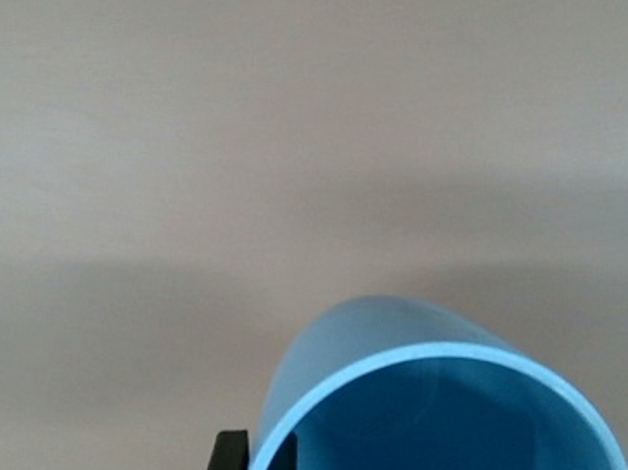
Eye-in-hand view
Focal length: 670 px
camera distance: the surface at 218,394 less than the blue cup @ 343,358? Write 1 for yes and 0 for no. -> 0
What's the z-distance of the surface at 158,18 from the camera? I need it in inches. -> 11.9 inches
